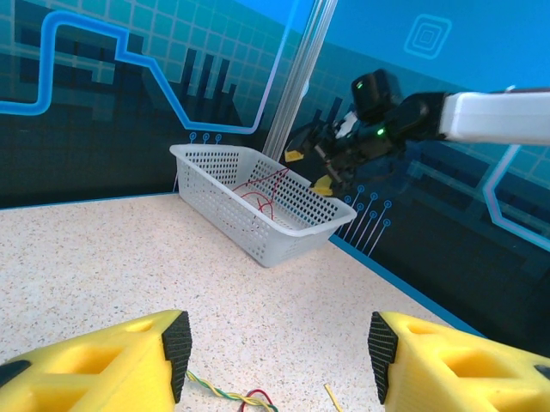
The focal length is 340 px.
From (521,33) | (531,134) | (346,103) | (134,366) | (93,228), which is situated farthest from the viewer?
(346,103)

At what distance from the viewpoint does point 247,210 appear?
0.566 meters

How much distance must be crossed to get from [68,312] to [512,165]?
736mm

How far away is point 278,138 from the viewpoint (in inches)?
35.55

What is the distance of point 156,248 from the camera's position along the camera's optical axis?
54.1 cm

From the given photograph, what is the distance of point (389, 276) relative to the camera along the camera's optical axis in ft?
2.455

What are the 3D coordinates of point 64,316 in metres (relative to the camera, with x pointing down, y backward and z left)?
(0.126, -0.376, 0.240)

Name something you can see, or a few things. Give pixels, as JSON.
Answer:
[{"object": "twisted yellow-green strand", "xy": [219, 390]}]

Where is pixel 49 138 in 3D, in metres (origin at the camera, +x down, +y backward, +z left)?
(-0.105, -0.519, 0.354)

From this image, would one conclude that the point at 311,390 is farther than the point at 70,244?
No

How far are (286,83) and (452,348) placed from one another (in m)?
0.855

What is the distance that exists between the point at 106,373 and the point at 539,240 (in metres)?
0.734

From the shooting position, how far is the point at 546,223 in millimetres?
584

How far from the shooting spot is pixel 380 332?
3.38 inches

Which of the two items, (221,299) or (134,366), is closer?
(134,366)

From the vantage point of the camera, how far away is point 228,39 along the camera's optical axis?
66.8 centimetres

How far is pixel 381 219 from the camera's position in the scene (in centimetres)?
77.1

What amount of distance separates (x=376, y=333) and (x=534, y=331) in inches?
28.24
